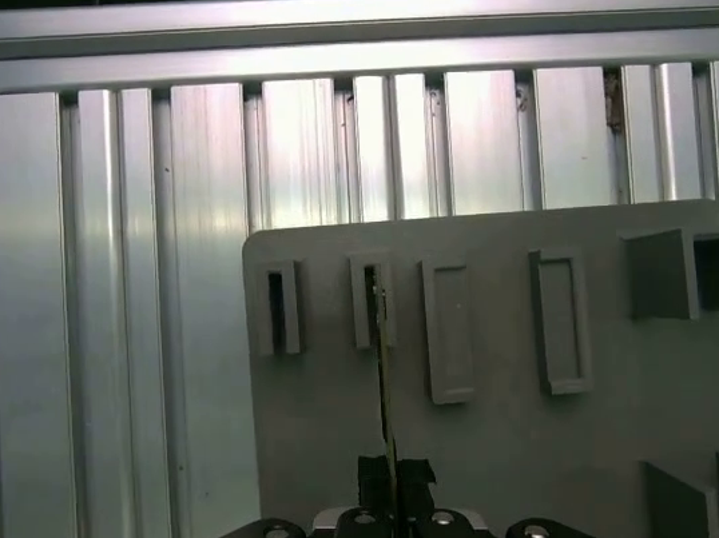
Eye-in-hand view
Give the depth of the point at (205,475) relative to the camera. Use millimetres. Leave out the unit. 222
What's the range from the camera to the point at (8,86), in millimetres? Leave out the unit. 227
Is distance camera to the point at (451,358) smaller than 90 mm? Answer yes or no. No
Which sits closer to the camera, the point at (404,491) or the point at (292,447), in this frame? point at (404,491)
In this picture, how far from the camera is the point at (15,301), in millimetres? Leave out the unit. 224
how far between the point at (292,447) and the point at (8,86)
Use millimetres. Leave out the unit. 197
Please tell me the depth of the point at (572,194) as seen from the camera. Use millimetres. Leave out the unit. 230
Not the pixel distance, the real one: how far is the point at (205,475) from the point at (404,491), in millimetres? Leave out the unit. 124
